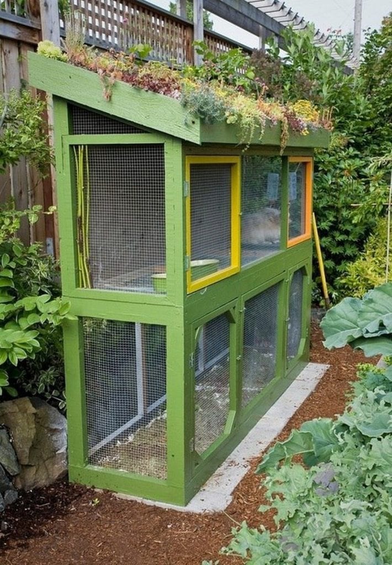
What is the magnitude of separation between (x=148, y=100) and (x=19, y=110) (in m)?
0.98

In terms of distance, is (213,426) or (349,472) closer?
(349,472)

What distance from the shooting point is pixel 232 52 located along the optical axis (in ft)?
18.4

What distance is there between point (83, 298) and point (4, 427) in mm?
793

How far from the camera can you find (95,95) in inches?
108

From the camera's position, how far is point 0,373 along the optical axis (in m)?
2.76

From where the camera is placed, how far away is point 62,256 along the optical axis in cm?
307

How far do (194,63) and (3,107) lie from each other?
9.04 feet

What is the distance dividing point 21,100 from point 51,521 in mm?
2192

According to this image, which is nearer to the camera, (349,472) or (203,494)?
(349,472)

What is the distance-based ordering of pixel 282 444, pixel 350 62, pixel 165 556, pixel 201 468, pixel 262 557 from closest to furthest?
pixel 262 557 → pixel 282 444 → pixel 165 556 → pixel 201 468 → pixel 350 62

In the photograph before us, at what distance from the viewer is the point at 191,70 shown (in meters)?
3.76

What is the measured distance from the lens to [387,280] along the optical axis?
530 cm

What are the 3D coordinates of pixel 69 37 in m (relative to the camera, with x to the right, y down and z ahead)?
(-0.59, -1.14, 2.78)

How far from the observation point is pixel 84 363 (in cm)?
315

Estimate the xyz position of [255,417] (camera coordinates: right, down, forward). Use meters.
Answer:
(0.40, 0.92, 4.06)

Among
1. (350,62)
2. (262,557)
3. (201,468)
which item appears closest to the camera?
(262,557)

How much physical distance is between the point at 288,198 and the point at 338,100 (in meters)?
2.95

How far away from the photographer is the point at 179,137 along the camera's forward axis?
265 centimetres

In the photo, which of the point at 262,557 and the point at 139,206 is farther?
the point at 139,206

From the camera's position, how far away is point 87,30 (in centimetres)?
416

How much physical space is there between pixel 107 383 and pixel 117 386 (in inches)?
2.4

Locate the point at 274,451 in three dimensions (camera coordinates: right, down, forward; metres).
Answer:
(0.29, 0.63, 2.25)
